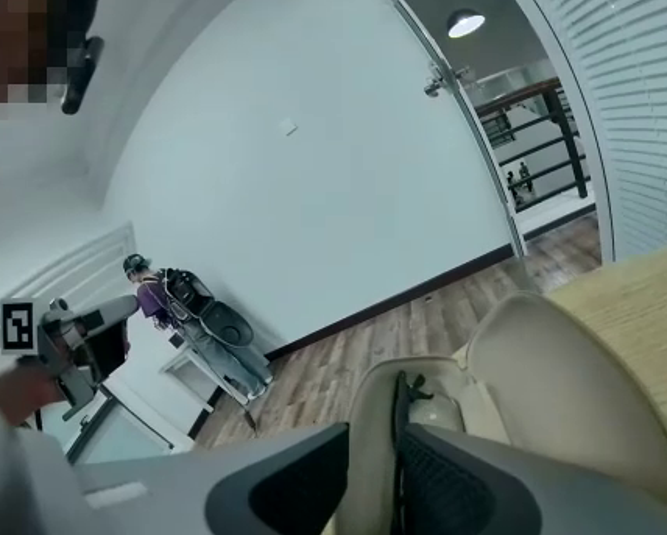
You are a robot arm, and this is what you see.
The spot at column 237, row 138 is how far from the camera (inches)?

Around 59.3 in.

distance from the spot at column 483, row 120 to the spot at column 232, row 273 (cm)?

Around 215.4 cm.

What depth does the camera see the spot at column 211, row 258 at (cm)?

Around 196.8 cm.

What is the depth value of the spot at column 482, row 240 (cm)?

Around 132.0 cm.

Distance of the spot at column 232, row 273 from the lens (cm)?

Around 197.0 cm.

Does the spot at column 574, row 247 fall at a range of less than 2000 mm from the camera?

Yes.

